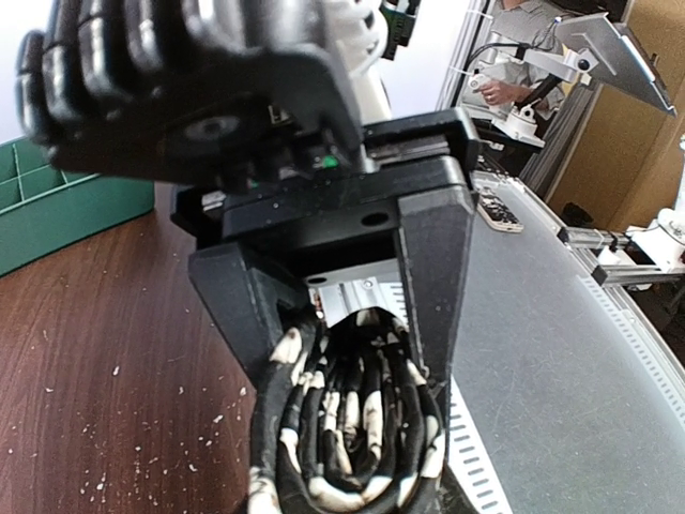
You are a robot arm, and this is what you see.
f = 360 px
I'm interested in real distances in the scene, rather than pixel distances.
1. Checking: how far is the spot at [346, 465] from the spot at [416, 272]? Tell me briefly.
Estimated: 5.1cm.
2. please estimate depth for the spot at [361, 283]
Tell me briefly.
That's 40.5cm.
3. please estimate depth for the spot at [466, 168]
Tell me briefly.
About 10.3cm from the camera.
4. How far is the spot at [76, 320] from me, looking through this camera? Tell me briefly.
It's roughly 28.1cm from the lens.
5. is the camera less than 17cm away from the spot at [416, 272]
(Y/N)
Y.
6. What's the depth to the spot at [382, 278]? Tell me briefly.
That's 41.9cm.
